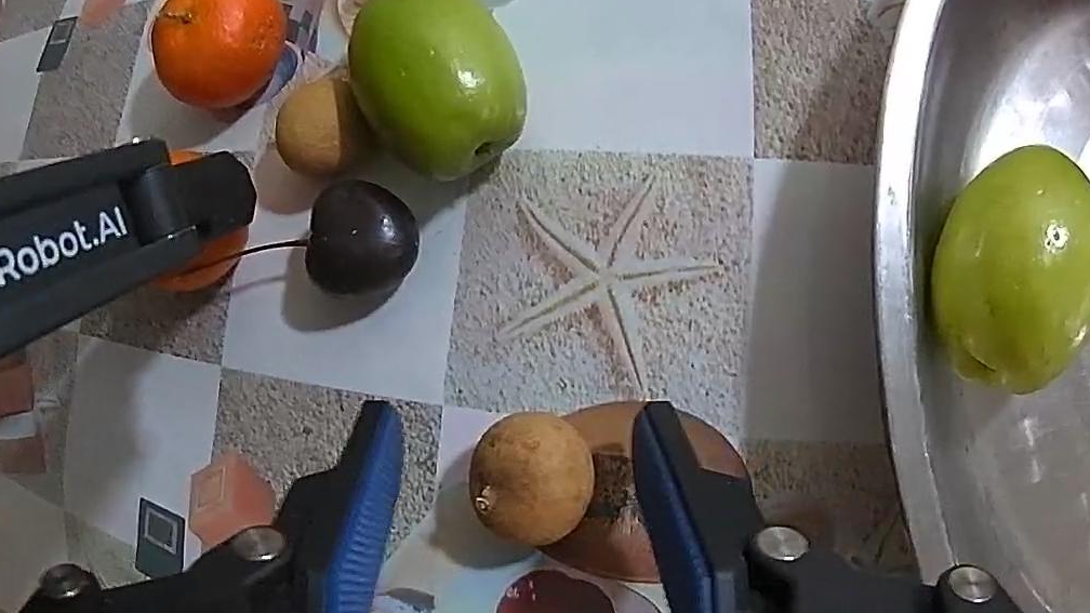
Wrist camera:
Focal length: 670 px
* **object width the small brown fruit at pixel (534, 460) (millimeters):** 24
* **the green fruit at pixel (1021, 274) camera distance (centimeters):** 9.0
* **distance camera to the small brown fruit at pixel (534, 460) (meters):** 0.117
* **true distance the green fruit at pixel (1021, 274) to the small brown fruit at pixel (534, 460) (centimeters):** 9.5
